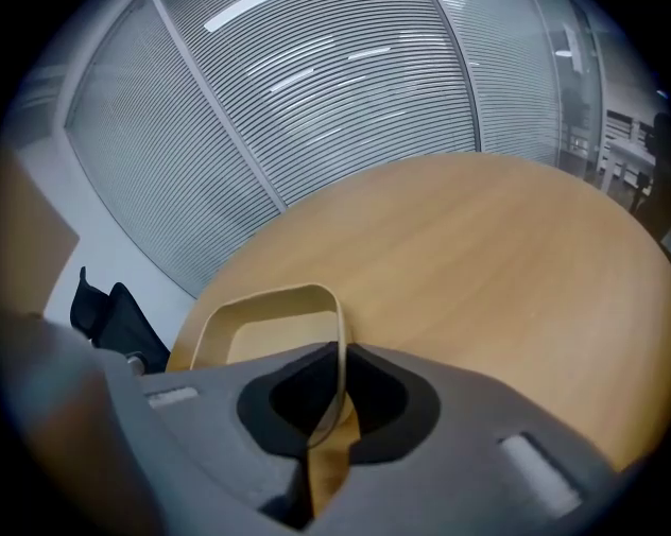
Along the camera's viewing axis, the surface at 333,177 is 70.3 centimetres out.
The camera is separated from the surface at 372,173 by 54.7 centimetres.
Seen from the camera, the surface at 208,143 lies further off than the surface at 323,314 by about 35.3 centimetres.
